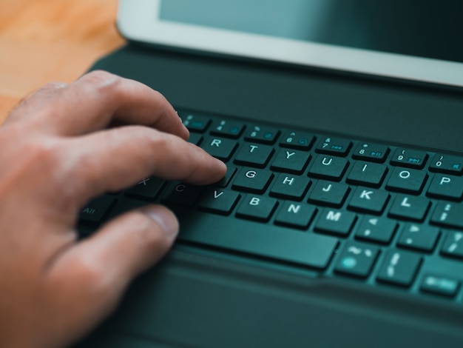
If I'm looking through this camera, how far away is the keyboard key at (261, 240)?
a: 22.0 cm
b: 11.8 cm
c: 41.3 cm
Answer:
c
